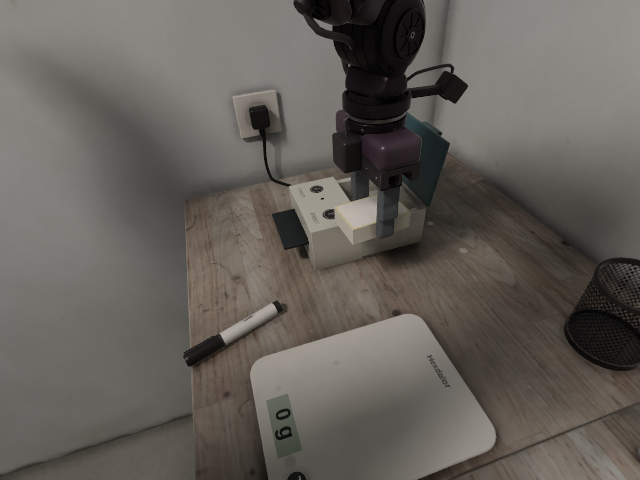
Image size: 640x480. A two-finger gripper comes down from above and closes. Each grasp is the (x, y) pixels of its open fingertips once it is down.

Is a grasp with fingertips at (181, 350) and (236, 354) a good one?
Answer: No

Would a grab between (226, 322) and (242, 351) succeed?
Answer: Yes

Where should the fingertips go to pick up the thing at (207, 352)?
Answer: [[227, 320], [248, 349]]

